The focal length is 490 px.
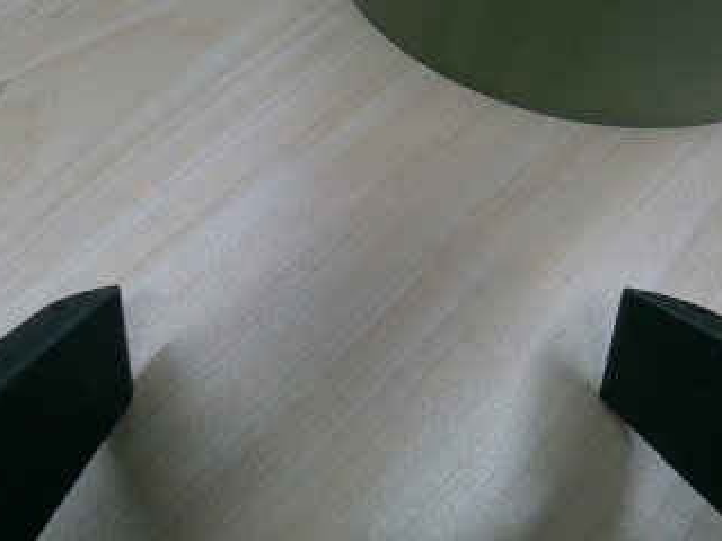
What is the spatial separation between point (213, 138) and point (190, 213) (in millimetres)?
23

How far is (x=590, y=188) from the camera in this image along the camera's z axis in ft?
0.40

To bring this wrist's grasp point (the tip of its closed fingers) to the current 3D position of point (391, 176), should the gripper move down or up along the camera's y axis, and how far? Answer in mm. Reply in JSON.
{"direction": "up", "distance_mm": 29}

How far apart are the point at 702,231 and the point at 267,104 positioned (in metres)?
0.11

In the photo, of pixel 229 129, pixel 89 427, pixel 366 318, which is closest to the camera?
pixel 89 427

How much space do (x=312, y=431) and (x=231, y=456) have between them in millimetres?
16

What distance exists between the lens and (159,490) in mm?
85

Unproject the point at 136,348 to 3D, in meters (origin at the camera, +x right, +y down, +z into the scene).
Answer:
(-0.046, 0.016, 0.096)

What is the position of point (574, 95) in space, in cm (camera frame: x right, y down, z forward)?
(5.2, -4.3, 12.5)

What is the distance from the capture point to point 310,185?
117 millimetres

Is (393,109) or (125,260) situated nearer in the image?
(125,260)

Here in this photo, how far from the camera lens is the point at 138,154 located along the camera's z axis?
118 mm

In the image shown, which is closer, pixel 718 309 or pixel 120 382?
pixel 120 382

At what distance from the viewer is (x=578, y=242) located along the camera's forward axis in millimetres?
116

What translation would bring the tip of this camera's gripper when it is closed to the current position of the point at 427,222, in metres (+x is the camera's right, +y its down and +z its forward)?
(0.014, -0.018, 0.002)

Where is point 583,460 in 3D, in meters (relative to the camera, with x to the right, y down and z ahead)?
(0.041, 0.035, 0.094)

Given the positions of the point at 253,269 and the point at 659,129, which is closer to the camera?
the point at 253,269

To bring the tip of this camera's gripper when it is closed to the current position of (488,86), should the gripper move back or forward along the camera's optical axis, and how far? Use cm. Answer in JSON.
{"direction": "forward", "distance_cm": 1.9}

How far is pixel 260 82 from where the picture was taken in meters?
0.13

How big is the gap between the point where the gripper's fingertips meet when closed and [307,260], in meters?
0.02

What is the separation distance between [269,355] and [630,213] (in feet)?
0.30

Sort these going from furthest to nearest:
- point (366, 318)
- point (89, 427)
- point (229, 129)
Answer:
point (229, 129), point (366, 318), point (89, 427)

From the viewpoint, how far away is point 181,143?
0.12 m

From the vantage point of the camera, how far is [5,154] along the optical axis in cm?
11.5

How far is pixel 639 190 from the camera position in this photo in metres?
0.12

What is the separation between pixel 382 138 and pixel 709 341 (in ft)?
0.27
